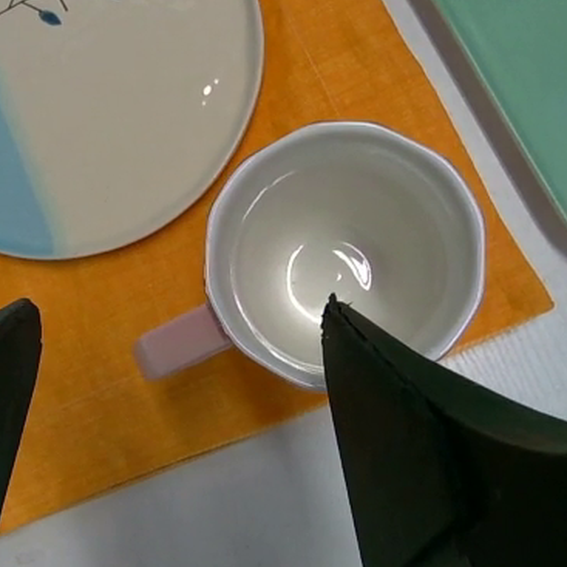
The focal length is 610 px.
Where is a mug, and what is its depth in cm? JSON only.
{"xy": [345, 209], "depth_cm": 22.4}
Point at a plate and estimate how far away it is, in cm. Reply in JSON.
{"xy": [73, 65], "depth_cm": 31.7}
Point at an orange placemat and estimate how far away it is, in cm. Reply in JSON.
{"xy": [104, 428], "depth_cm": 29.2}
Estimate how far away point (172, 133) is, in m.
0.302
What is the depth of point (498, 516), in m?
0.063
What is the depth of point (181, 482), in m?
0.286
